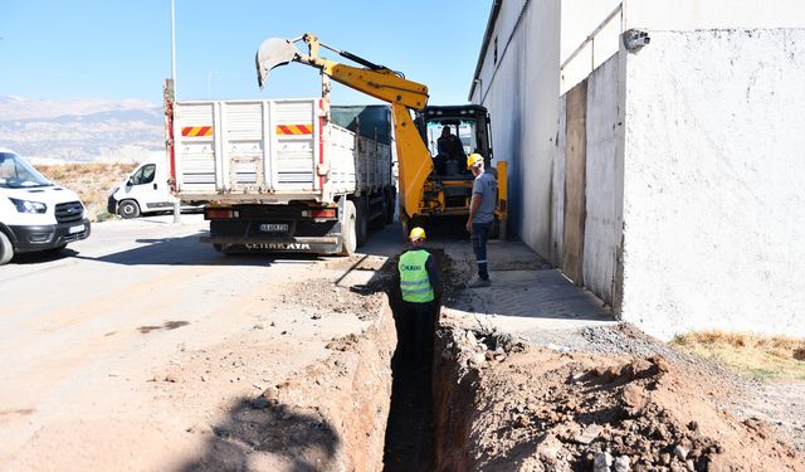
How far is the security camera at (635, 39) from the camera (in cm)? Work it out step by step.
Edges: (622, 39), (651, 39)
Actual size ≈ 26.0 cm
Size in the image = 651 − 622 = 29 px
Focal length ≈ 640 px
Depth = focal length × actual size / size in the image = 640 × 26.0 / 29 = 573.8 cm
